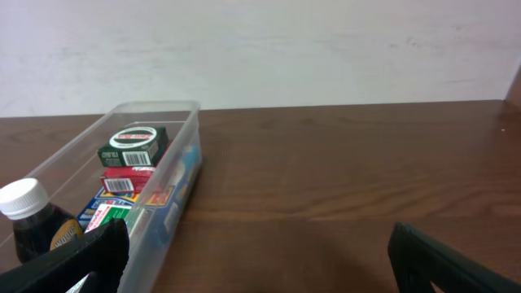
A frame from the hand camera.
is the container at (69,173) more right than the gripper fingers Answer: No.
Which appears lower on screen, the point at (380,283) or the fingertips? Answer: The point at (380,283).
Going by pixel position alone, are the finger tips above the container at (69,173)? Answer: No.
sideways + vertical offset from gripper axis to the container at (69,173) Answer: Left by 21.7 cm; down by 8.3 cm.
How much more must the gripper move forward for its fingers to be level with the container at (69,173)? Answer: Approx. 18.6 cm.
